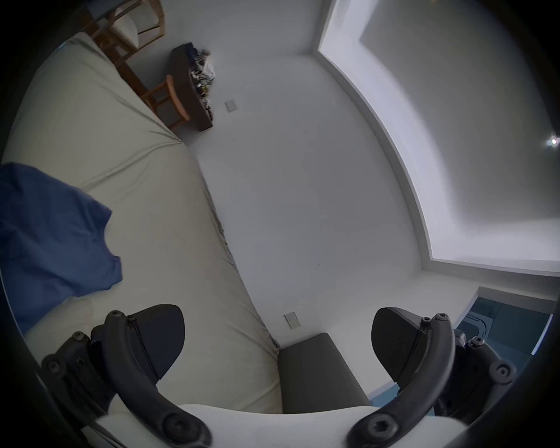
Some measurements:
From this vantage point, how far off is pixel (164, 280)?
0.45 meters.
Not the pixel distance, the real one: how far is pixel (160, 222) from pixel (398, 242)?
1.97 meters.
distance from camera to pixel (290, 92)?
1.47 meters.
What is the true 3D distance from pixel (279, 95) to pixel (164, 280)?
1.93 meters.
